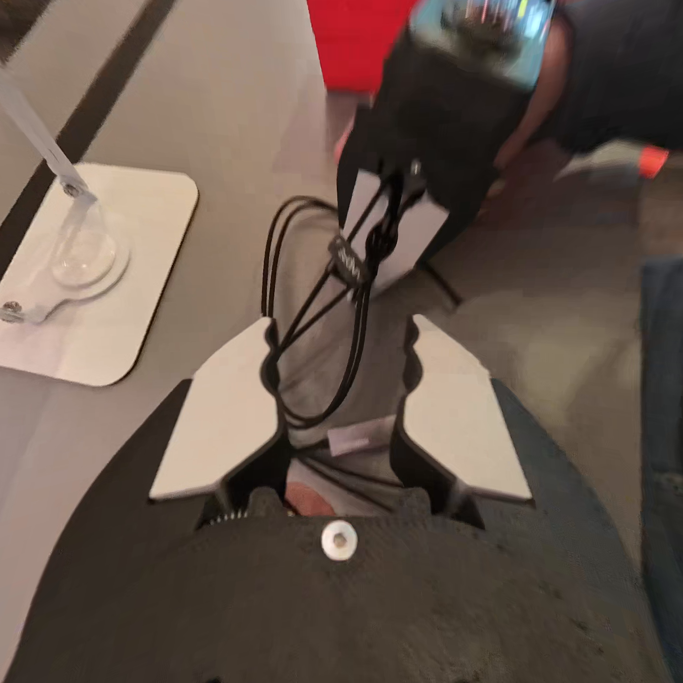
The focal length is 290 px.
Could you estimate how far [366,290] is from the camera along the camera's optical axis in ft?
0.73

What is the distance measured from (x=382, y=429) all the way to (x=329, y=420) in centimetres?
4.2

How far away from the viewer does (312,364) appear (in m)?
0.24

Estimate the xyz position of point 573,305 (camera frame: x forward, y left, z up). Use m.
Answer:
(0.238, -0.193, 0.030)

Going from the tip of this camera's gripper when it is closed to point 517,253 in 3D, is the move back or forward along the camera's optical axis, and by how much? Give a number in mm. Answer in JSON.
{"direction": "forward", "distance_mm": 112}

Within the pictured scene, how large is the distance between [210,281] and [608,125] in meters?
0.33

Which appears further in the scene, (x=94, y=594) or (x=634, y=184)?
(x=634, y=184)

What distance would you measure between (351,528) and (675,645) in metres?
0.33

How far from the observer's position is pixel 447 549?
4.8 cm

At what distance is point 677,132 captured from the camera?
0.19 m

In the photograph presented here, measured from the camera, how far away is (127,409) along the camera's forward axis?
9.66 inches

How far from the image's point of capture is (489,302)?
0.802 ft

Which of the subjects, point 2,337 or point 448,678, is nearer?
point 448,678

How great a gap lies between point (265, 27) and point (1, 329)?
1.489 ft

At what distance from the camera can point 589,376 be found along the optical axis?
0.22m

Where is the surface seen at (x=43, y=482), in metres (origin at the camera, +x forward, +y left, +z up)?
(0.235, 0.245, -0.116)

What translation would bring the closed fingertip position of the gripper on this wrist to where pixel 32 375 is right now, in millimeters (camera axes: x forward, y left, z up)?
(118, 281, -41)

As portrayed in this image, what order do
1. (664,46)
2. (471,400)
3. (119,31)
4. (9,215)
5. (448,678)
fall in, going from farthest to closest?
(119,31), (9,215), (664,46), (471,400), (448,678)

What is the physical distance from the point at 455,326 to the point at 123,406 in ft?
0.95

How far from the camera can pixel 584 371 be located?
22.4 cm

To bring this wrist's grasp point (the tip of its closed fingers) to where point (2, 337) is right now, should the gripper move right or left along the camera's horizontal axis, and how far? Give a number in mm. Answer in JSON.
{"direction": "left", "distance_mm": 317}

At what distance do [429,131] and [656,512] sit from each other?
32.9 centimetres

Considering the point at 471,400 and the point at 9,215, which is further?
the point at 9,215

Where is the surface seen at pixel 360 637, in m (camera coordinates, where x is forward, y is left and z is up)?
(0.039, -0.003, -0.041)

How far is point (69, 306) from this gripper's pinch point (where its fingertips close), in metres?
0.29

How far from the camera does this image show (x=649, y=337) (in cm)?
27.0

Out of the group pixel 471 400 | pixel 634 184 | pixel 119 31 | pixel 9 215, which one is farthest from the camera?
pixel 119 31
